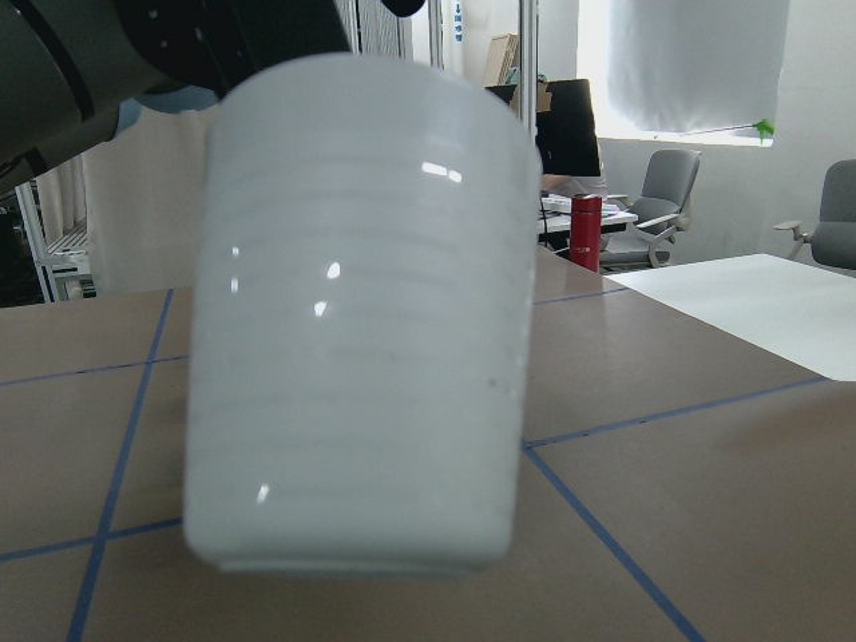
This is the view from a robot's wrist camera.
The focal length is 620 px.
will need to grip the white cup, how wide is it
A: 3 inches B: 5 inches C: 9 inches D: 15 inches
A
longest dimension the white cup
A: 4 inches B: 2 inches C: 10 inches D: 6 inches
A
How far does the white cup lie from the point of view of this shot?
A: 4 inches B: 9 inches C: 1 inch D: 2 inches
A
